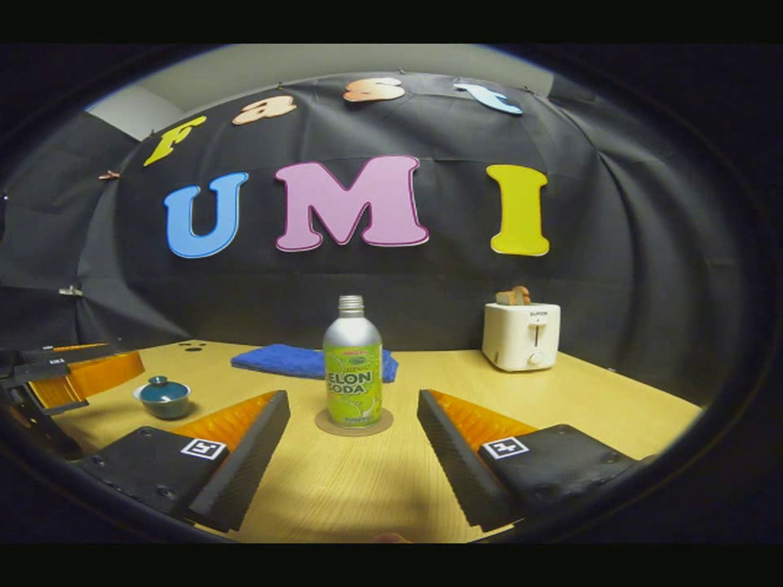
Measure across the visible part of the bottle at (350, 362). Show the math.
Actual size ≈ 6.4 cm
Opposite edges: (324, 362), (382, 362)
Size in the image = 382 − 324 = 58 px
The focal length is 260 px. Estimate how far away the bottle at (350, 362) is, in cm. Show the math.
Depth = focal length × actual size ÷ size in the image = 260 × 6.4 ÷ 58 = 28.7 cm
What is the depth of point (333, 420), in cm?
28.5
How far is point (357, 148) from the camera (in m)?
0.551
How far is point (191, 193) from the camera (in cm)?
59.3
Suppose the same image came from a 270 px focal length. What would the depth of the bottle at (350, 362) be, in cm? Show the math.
Depth = focal length × actual size ÷ size in the image = 270 × 6.4 ÷ 58 = 29.8 cm
